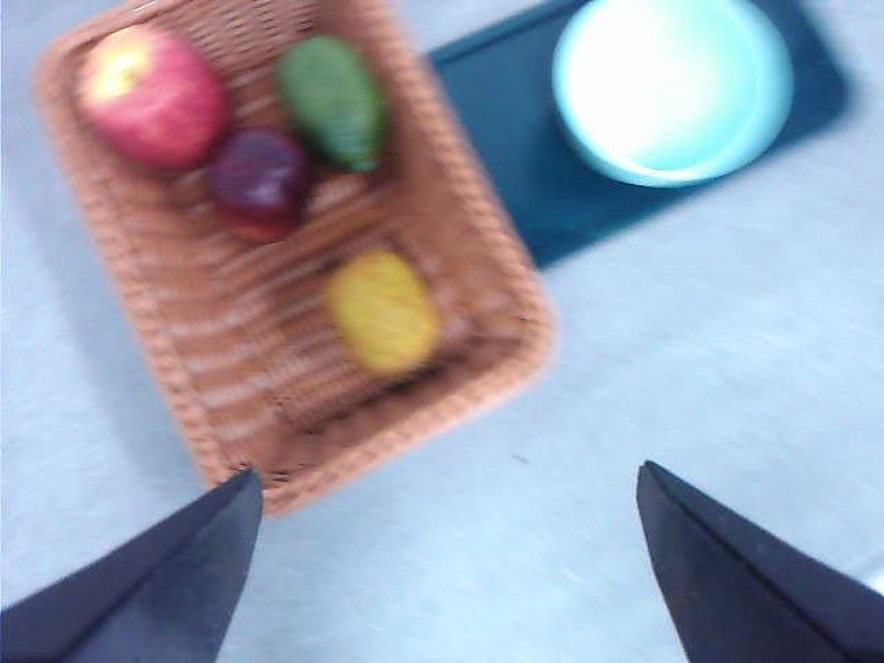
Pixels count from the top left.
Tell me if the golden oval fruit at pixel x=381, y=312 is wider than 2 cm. Yes
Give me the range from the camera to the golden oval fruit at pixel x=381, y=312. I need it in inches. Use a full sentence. The camera sees the golden oval fruit at pixel x=381, y=312 at a depth of 13.2 in.
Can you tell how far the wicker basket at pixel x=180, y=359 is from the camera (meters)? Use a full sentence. The depth of the wicker basket at pixel x=180, y=359 is 0.329 m.
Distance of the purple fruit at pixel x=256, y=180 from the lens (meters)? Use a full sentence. The purple fruit at pixel x=256, y=180 is at a depth of 0.336 m.
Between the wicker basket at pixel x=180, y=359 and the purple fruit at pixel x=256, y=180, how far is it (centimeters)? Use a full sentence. Measured in 3D, the distance from the purple fruit at pixel x=256, y=180 to the wicker basket at pixel x=180, y=359 is 10.3 cm.
